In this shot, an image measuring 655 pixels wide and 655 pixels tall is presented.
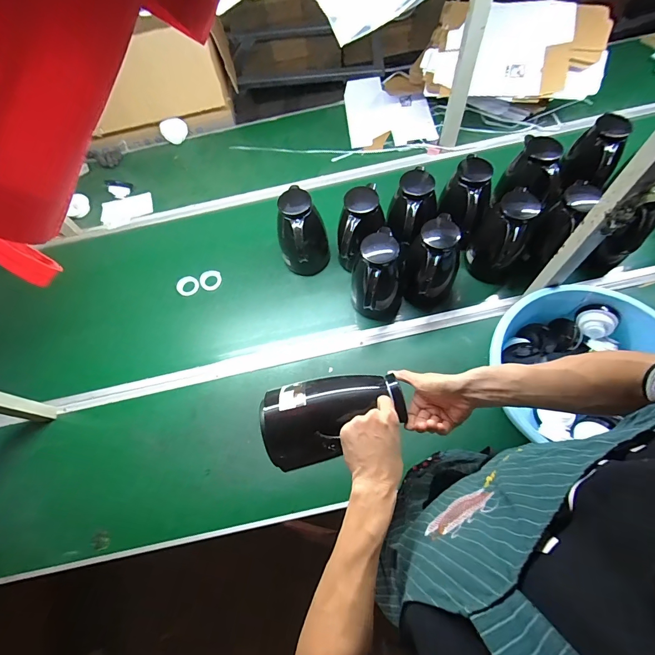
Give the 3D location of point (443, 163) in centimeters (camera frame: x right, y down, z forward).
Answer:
(36.5, -51.7, 112.8)

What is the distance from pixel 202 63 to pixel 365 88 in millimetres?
523

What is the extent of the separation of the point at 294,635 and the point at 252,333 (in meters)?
1.250

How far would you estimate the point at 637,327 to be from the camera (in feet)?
2.539

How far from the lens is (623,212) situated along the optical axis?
56.1 centimetres

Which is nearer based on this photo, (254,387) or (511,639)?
(511,639)

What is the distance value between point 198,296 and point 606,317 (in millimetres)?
980

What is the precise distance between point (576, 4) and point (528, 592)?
1.654 meters

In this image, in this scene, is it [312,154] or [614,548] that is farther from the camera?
[312,154]

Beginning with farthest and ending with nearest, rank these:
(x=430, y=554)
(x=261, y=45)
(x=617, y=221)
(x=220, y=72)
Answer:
(x=261, y=45) → (x=220, y=72) → (x=617, y=221) → (x=430, y=554)

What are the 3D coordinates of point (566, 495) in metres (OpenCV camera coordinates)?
(0.166, 0.117, 0.248)

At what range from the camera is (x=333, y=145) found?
4.036ft

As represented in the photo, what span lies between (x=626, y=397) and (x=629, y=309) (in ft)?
1.551

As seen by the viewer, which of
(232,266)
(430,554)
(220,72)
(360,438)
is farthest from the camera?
(220,72)

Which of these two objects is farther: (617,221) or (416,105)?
(416,105)

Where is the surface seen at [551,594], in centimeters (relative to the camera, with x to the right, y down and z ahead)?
(12.7, 15.2, 20.4)

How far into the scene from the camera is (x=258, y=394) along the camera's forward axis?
837mm

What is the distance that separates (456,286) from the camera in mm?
966

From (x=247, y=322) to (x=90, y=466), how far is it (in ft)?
1.596

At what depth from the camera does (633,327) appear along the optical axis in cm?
77.6

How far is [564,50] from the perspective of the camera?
1.050m

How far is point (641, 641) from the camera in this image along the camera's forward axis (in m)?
0.152

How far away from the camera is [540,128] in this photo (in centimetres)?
117.9
